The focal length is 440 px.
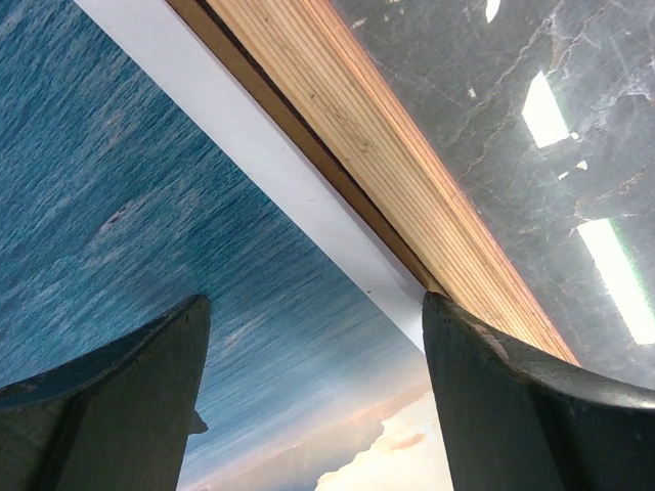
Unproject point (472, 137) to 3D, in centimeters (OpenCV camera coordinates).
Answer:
(4.2, -3.1, 12.8)

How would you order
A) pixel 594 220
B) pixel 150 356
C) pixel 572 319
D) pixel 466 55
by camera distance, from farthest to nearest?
pixel 572 319 → pixel 594 220 → pixel 466 55 → pixel 150 356

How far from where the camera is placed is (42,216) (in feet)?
0.426

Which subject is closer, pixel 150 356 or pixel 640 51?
pixel 150 356

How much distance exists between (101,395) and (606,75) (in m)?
0.143

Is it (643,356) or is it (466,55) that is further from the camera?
(643,356)

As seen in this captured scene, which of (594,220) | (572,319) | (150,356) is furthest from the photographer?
(572,319)

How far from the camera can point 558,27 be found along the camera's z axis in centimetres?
11.4

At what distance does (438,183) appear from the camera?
0.429ft

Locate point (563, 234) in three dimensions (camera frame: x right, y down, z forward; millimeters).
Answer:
(77, -3, 146)

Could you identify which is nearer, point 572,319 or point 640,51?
point 640,51

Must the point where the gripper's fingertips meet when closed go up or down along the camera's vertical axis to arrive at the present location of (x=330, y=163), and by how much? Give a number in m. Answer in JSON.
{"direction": "up", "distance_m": 0.043}

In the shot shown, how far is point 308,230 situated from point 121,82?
0.065 metres

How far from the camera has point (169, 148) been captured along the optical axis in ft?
0.398

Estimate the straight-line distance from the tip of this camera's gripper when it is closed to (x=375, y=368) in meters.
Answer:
0.041

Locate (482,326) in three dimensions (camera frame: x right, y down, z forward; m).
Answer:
(0.038, 0.020, 0.110)

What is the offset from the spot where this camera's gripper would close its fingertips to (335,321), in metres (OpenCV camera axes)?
(0.008, 0.008, 0.006)

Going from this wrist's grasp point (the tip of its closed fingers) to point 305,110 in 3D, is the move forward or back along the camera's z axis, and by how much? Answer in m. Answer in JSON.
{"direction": "back", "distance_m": 0.031}

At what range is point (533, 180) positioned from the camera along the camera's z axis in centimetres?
13.6

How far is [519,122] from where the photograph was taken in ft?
0.414

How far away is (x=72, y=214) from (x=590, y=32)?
152 millimetres

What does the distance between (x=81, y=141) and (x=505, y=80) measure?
4.59 inches

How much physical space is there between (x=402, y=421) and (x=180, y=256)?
11.5cm

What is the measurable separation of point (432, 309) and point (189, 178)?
8.1 centimetres

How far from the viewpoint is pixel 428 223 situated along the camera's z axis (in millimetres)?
136

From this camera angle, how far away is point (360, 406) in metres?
0.179

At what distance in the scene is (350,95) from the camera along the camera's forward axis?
0.116 m
